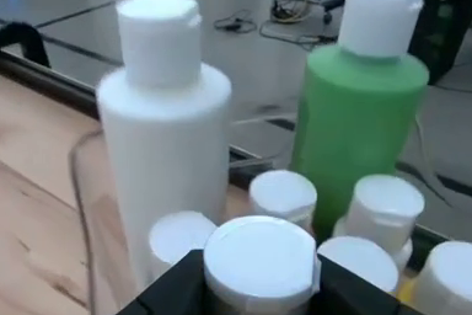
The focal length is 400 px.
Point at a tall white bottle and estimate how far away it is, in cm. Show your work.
Location: (162, 95)
Endpoints: (108, 148), (228, 123)
Size in pixels = √((228 - 108)² + (148 - 123)²) = 123 px
True size ≈ 4.5 cm
Distance = focal length × true size / size in pixels = 400 × 4.5 / 123 = 14.6 cm
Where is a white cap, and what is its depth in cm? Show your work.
Location: (384, 1)
Endpoints: (344, 10), (414, 23)
Size in pixels = √((414 - 344)² + (23 - 10)²) = 71 px
True size ≈ 2.5 cm
Distance = focal length × true size / size in pixels = 400 × 2.5 / 71 = 14.1 cm
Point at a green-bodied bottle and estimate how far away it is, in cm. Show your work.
Location: (364, 83)
Endpoints: (302, 99), (413, 119)
Size in pixels = √((413 - 302)² + (119 - 99)²) = 113 px
True size ≈ 4.5 cm
Distance = focal length × true size / size in pixels = 400 × 4.5 / 113 = 15.9 cm
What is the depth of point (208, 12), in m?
3.37
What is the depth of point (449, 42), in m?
2.32
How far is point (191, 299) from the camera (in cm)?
7.7
